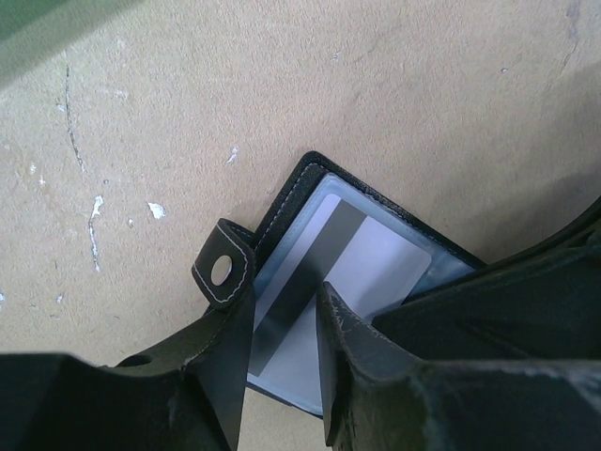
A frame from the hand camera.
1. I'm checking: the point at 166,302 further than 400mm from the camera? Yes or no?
no
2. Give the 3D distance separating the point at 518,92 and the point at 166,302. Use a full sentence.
The point at 518,92 and the point at 166,302 are 174mm apart.
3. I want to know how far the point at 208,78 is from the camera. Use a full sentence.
The point at 208,78 appears at a camera distance of 134mm.
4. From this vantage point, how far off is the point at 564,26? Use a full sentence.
The point at 564,26 sits 150mm from the camera.
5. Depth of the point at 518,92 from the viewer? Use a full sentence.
In this image, the depth of the point at 518,92 is roughly 154mm.
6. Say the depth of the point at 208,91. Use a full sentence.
The point at 208,91 is at a depth of 136mm.
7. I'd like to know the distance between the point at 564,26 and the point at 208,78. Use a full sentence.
Taking depth into account, the point at 564,26 and the point at 208,78 are 148mm apart.
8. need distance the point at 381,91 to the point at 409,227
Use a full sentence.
In the real scene, the point at 381,91 and the point at 409,227 are separated by 57mm, point to point.
